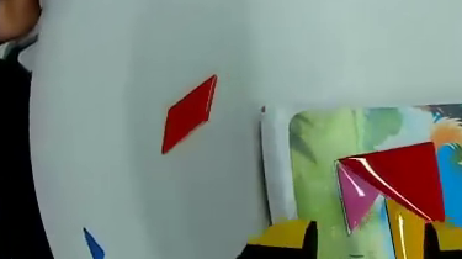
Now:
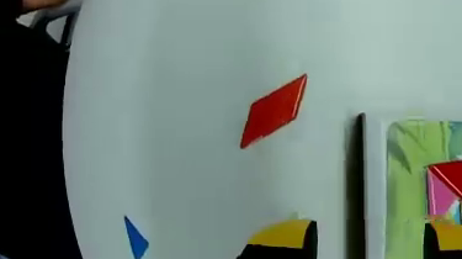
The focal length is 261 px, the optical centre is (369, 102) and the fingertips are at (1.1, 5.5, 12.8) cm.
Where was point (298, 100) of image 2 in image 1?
[209, 100]
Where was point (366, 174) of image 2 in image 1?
[268, 170]
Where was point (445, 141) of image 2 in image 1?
[358, 130]
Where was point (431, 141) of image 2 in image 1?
[341, 131]
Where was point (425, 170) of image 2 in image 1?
[336, 164]
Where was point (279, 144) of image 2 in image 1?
[195, 147]
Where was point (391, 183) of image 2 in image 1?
[297, 179]
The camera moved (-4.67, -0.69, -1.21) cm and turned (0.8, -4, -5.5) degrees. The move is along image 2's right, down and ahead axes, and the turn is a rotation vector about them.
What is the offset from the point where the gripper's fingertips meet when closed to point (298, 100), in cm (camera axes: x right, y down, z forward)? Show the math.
Same point in image 1: (209, 100)
Lens distortion: too large to triangulate
Depth by eye ≈ 16.6 cm
Right of the camera = (x − centre x) × depth ÷ focal length = (298 − 369) × 16.6 ÷ 261 = -4.5 cm
Down from the camera = (y − centre y) × depth ÷ focal length = (100 − 102) × 16.6 ÷ 261 = -0.1 cm
Offset = (right, down, depth) − fingertips = (-4.5, -0.1, 16.6) − (1.1, 5.5, 12.8) = (-5.6, -5.6, 3.8) cm
Between the fingers? no
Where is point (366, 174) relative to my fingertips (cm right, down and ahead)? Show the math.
Same point in image 1: (268, 170)
Lens distortion: too large to triangulate
Depth by eye ≈ 14.5 cm
Right of the camera = (x − centre x) × depth ÷ focal length = (366 − 369) × 14.5 ÷ 261 = -0.2 cm
Down from the camera = (y − centre y) × depth ÷ focal length = (174 − 102) × 14.5 ÷ 261 = 4.0 cm
Offset = (right, down, depth) − fingertips = (-0.2, 4.0, 14.5) − (1.1, 5.5, 12.8) = (-1.3, -1.5, 1.7) cm
Between the fingers? no
